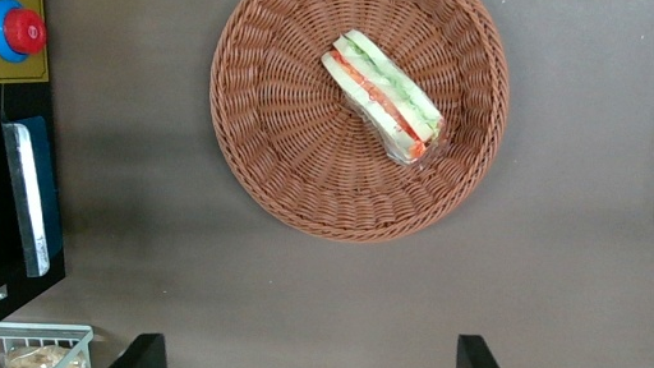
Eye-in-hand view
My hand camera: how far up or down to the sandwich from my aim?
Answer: Nudge it 2.7 inches up.
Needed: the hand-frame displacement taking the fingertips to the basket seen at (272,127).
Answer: You'd move 2.8 inches left, 2.0 inches up and 15.4 inches forward.
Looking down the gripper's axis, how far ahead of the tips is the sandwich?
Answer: 11.4 inches from the fingertips.
